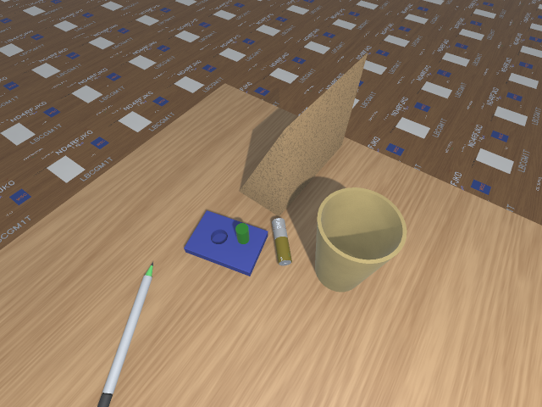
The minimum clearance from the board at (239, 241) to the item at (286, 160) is 0.027 m.
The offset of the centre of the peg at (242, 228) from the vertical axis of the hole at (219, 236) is 0.026 m.
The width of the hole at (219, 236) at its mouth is 0.018 m.
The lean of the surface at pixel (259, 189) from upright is 0 degrees.
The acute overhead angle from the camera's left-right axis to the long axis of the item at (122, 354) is 84 degrees.
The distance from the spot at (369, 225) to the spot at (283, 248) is 0.088 m.
